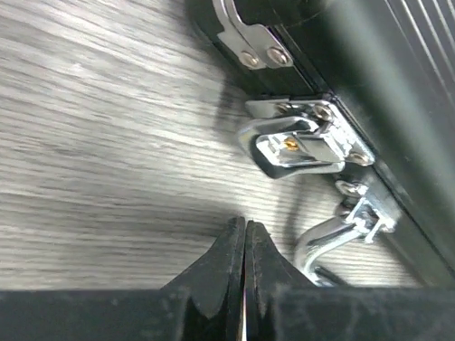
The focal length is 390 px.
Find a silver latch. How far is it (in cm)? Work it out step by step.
Location: (304, 140)
Endpoints: (239, 140), (357, 134)
Size in pixels = √((357 - 239)² + (140 - 134)²) = 118 px
Real size ≈ 3.9 cm
Depth = focal length · real size / size in pixels = 390 · 3.9 / 118 = 12.9 cm
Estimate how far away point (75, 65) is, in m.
0.111
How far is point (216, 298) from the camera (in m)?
0.076
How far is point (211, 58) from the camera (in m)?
0.135
